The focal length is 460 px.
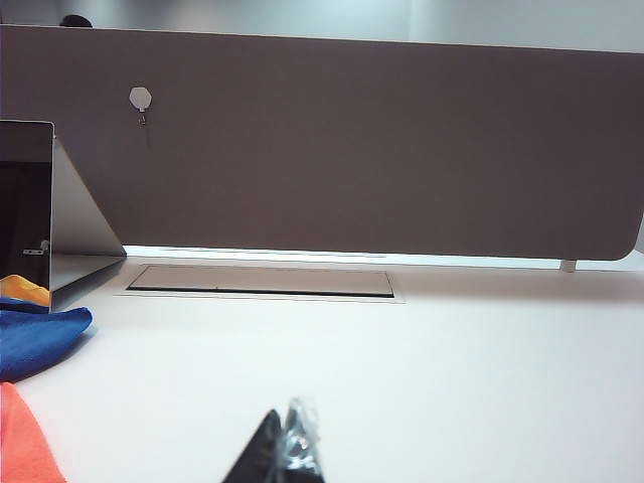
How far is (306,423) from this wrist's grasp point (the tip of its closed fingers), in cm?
31.5

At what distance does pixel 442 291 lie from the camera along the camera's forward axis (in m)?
0.662

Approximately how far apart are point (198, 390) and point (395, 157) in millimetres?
445

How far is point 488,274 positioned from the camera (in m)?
0.736

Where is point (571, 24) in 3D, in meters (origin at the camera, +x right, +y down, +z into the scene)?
(0.774, -0.686, 1.461)

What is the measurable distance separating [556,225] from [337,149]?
37.6 centimetres

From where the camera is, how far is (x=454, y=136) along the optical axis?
0.692 meters

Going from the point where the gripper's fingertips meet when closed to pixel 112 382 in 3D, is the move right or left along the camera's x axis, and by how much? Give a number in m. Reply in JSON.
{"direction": "left", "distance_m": 0.193}

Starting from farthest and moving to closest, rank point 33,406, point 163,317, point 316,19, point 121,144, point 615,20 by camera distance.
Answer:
point 316,19, point 615,20, point 121,144, point 163,317, point 33,406

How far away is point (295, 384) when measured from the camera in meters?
0.436

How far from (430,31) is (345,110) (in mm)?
2967

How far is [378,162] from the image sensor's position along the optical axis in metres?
0.703

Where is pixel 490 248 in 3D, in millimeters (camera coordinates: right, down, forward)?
(267, 13, 753)

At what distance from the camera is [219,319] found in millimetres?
555

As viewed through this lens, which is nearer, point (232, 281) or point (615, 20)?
point (232, 281)

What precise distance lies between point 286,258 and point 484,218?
0.330 m

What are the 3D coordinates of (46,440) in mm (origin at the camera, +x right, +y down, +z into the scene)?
(-219, 156, 356)

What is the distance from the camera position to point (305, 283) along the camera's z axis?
671mm

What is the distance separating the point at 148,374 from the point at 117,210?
1.202ft

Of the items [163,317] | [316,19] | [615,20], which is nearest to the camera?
[163,317]

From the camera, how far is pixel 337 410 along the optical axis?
1.327ft

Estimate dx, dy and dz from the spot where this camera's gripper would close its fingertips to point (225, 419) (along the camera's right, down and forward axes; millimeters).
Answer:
(-77, 114, 291)

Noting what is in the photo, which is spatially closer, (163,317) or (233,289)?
(163,317)

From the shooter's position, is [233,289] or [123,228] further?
[123,228]

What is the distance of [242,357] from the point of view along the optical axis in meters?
0.478

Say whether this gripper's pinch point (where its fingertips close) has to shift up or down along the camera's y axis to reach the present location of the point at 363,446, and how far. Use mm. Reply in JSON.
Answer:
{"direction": "down", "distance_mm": 126}

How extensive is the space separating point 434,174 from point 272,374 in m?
0.413
